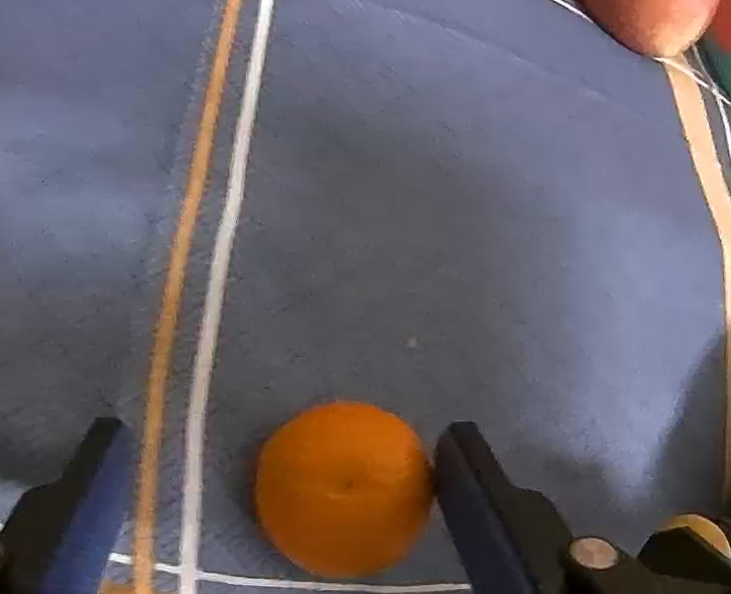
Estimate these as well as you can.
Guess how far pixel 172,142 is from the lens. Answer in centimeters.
around 14.4 cm
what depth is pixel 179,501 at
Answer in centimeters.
around 12.1 cm
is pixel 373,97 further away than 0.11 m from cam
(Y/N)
Y
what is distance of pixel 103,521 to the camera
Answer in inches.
around 3.6 in
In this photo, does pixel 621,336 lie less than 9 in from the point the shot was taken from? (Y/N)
Y
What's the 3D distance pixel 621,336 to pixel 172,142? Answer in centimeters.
around 14.7 cm
